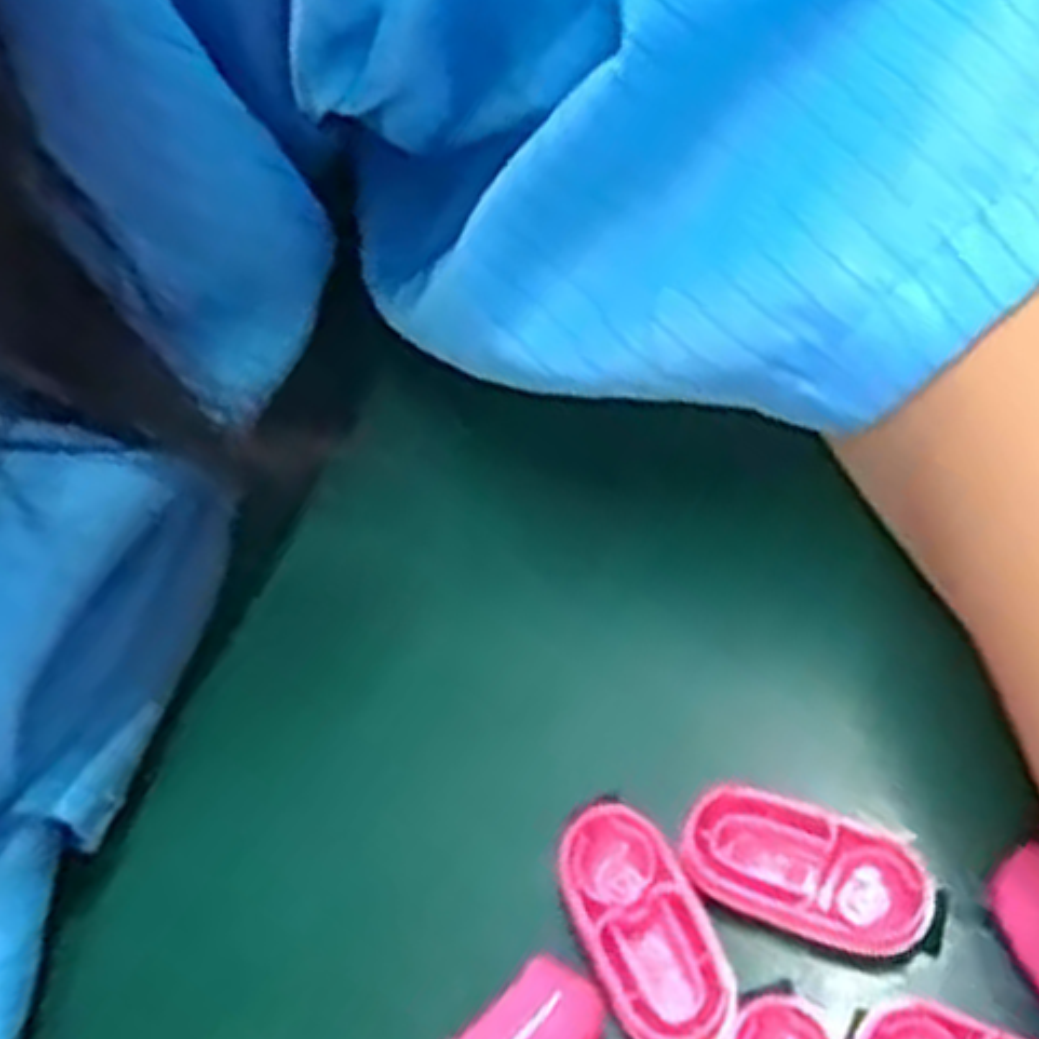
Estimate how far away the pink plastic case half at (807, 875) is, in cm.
23.3
